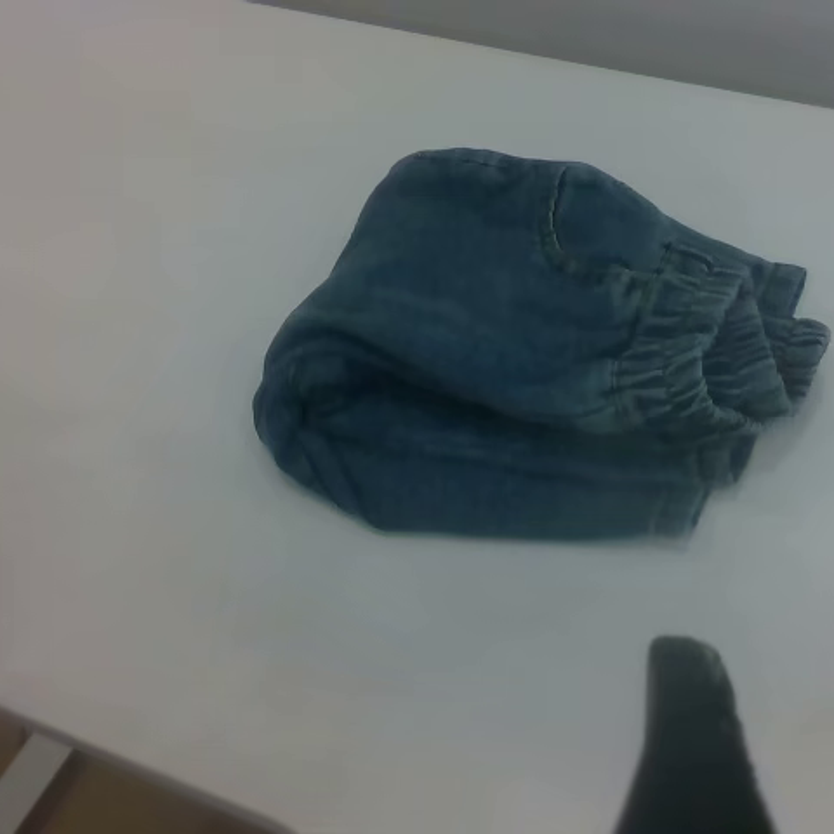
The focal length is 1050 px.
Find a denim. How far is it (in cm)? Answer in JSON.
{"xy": [527, 357], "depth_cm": 51.0}
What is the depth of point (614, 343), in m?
0.50
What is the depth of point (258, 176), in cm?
70.5
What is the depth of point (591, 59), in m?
0.85
